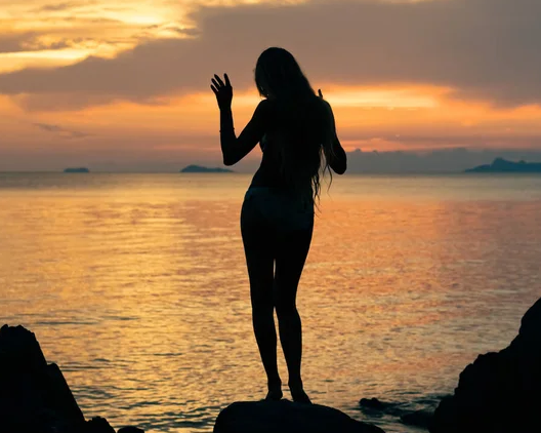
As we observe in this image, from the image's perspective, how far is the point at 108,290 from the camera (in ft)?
130

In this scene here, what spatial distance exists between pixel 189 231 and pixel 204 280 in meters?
32.6

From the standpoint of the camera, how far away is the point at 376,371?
25.5 meters

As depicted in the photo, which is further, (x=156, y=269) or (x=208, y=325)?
(x=156, y=269)

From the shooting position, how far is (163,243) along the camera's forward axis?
62.9 meters

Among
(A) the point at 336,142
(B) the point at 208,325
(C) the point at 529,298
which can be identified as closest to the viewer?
(A) the point at 336,142

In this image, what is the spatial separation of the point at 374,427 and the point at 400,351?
21.0 m

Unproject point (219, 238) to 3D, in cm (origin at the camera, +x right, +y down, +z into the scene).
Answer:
(-383, 166, 6703)

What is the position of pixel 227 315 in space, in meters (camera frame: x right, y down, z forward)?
(-1.59, 3.68, 33.14)

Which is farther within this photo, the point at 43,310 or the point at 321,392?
the point at 43,310

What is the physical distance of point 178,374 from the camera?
24.9m

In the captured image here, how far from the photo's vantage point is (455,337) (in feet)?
97.9

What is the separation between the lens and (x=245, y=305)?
3543 centimetres

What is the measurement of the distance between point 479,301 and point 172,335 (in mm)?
14032

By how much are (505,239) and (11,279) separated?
38.5 metres

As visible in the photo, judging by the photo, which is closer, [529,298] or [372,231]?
[529,298]

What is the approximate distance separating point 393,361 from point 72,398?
61.3 feet

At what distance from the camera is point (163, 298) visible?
3781cm

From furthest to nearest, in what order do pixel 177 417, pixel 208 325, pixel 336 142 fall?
1. pixel 208 325
2. pixel 177 417
3. pixel 336 142

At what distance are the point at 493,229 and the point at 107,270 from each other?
4196cm

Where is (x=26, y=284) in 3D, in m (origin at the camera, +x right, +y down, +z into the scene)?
(-11.39, 3.18, 41.29)

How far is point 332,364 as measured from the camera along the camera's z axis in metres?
26.4

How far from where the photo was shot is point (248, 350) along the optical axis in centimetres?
2739
